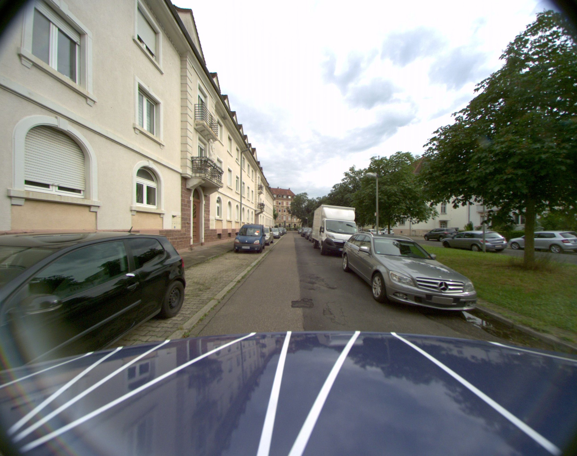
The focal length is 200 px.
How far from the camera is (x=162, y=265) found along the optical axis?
3.37 m

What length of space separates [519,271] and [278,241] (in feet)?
63.0

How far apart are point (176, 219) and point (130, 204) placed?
2.84 meters

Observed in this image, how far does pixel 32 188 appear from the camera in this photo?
15.1 ft

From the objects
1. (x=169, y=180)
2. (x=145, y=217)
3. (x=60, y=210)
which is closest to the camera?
(x=60, y=210)

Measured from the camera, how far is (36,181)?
4.64 m

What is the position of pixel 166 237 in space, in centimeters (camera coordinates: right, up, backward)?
(-557, -35, -920)

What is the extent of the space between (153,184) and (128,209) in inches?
74.4

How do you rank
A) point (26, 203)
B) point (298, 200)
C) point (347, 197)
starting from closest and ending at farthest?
point (26, 203) → point (347, 197) → point (298, 200)

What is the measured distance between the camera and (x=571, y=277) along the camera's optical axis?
6.63 metres

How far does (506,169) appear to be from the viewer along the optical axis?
525cm

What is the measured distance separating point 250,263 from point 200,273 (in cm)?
271

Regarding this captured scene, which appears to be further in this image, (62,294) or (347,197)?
(347,197)

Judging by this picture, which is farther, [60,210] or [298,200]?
[298,200]

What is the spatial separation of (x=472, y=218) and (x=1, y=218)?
41.3 meters

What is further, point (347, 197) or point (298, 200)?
point (298, 200)

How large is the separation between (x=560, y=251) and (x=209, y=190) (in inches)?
929

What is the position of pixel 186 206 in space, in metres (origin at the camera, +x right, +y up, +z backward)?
(-5.53, 1.29, -10.87)

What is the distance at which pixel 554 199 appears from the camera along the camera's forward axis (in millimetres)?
7095

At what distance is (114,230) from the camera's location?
657 cm

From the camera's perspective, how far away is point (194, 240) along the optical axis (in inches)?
485

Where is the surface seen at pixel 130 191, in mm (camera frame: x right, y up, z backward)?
(-5609, 1374, -7122)

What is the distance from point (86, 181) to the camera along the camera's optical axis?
564 centimetres
